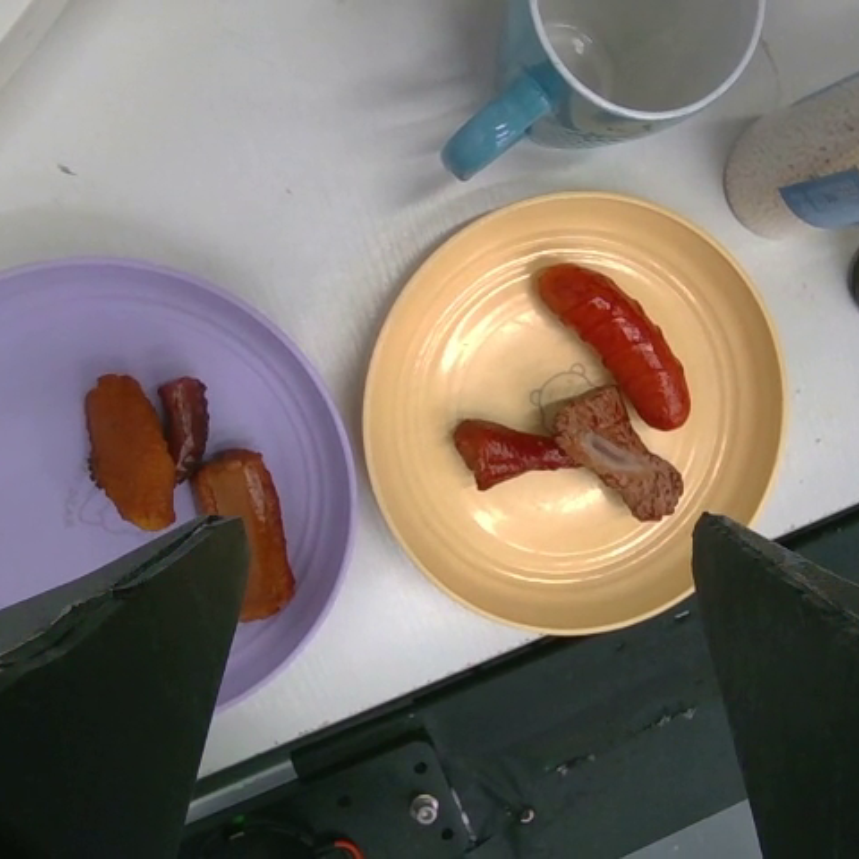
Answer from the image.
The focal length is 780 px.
<question>In which direction, right or left, would the blue mug travel across the frame if it were taken away from the middle?</question>
<answer>right</answer>
<question>If this photo were cropped to just its right half, would most of the blue mug survive the crop?</question>
<answer>yes</answer>
